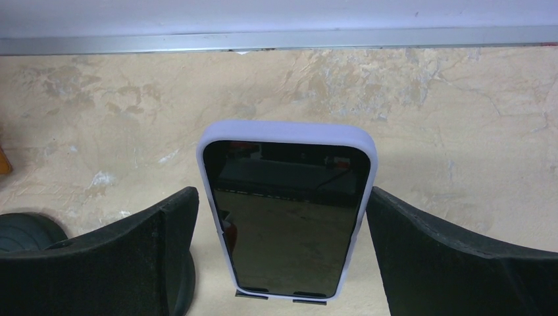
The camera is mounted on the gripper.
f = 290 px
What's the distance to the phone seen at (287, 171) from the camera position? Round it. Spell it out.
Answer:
Twelve centimetres
